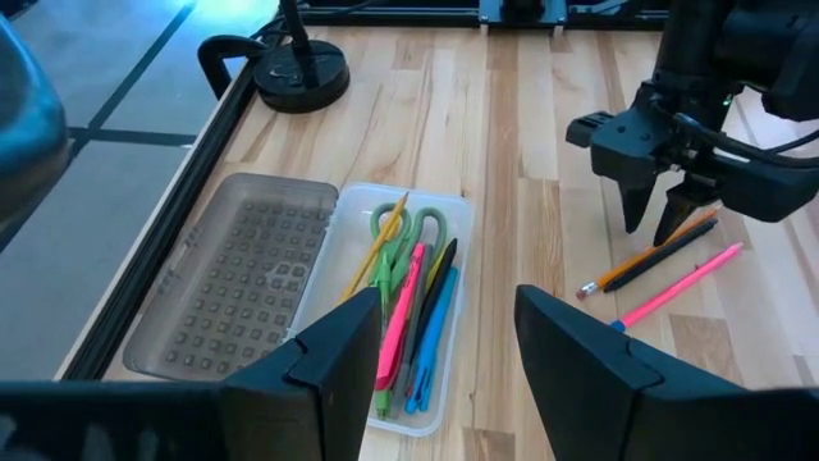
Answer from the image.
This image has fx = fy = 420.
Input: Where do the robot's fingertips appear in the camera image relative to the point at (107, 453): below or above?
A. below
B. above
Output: B
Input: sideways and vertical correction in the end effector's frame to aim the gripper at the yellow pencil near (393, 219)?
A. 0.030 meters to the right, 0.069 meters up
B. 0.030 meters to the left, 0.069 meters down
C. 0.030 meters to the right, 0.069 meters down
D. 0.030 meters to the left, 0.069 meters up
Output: B
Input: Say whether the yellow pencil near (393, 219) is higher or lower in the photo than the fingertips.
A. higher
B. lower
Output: A
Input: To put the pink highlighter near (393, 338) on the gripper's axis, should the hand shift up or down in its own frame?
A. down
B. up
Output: A
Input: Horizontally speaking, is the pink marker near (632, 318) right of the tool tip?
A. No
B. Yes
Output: B
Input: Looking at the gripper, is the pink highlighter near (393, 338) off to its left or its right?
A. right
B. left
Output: B
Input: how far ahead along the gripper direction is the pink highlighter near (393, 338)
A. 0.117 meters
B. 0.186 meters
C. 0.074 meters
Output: B
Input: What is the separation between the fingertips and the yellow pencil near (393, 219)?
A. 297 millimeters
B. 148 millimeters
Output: A
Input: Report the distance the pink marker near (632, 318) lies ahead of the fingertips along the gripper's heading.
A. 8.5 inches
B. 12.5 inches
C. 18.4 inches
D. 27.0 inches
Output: A
